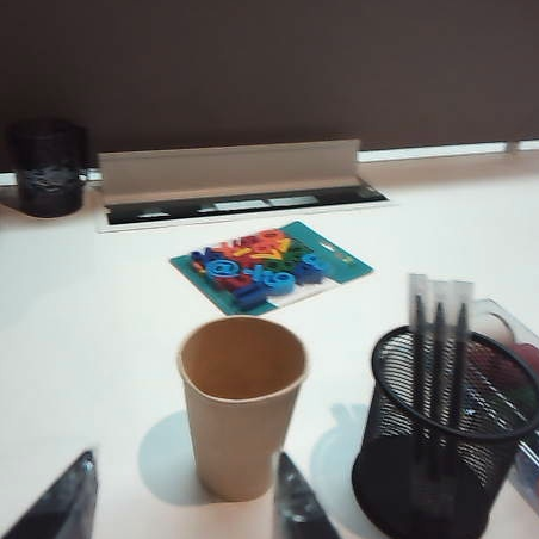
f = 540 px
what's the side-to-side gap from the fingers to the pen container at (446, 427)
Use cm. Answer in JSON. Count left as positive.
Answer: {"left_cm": -10.9}
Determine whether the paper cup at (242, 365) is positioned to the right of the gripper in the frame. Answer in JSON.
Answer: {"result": true}
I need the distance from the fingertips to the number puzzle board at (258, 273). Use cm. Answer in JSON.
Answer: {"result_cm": 44.1}
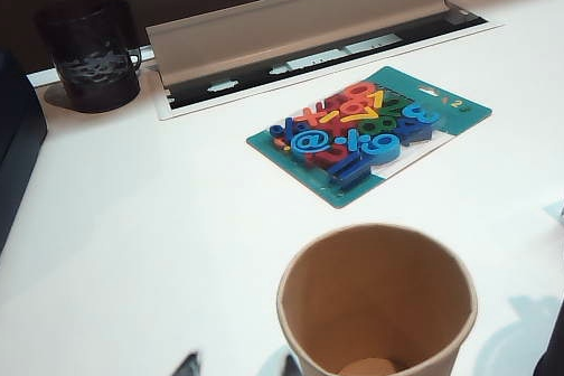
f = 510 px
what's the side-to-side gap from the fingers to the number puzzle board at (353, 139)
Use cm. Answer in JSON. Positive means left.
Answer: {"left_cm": -5.8}
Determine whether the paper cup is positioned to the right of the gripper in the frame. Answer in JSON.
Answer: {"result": true}
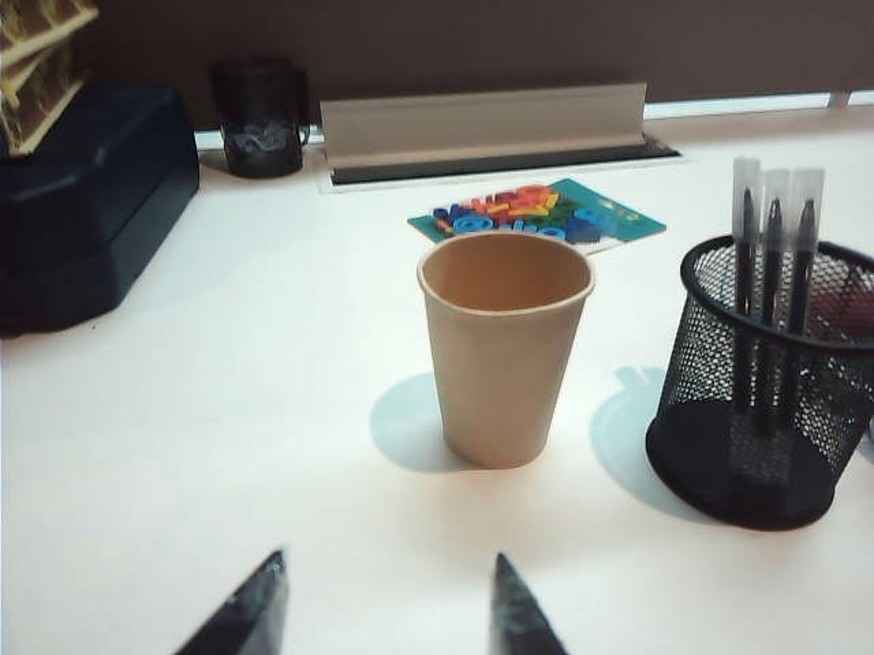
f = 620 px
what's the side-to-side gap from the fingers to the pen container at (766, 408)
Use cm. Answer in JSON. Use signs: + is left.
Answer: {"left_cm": -12.9}
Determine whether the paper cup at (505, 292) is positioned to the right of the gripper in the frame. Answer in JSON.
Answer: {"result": true}
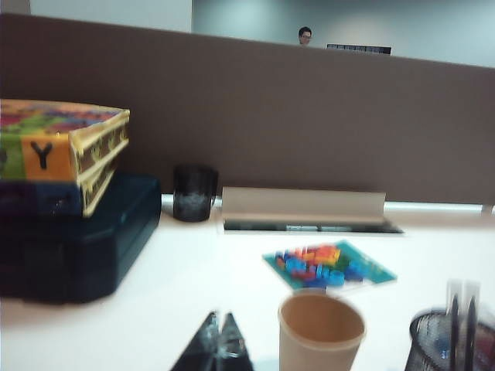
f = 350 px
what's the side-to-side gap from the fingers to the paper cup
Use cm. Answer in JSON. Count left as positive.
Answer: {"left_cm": -7.3}
